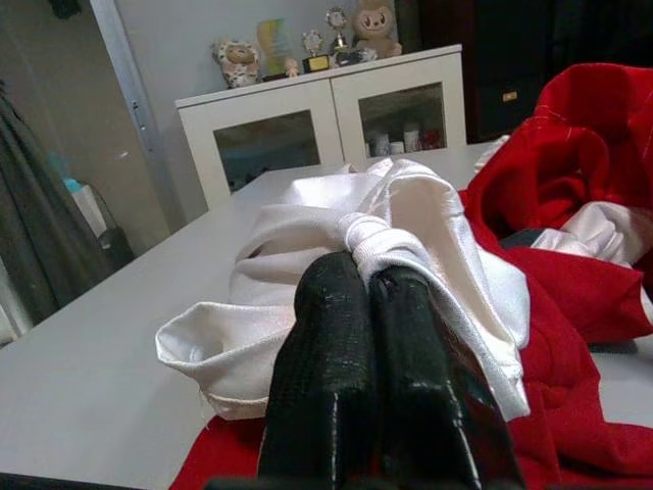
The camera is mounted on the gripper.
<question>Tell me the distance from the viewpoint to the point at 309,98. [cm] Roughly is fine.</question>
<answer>Its depth is about 102 cm.</answer>
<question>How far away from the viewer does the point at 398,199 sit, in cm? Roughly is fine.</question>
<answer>I'd estimate 12 cm.</answer>
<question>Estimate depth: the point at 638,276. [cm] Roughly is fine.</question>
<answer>Estimated at 21 cm.</answer>
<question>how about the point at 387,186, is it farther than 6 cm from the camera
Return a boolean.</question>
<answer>true</answer>
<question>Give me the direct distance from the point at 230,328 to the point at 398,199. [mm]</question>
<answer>Just about 69 mm.</answer>
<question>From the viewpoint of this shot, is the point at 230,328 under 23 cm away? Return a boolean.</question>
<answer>true</answer>
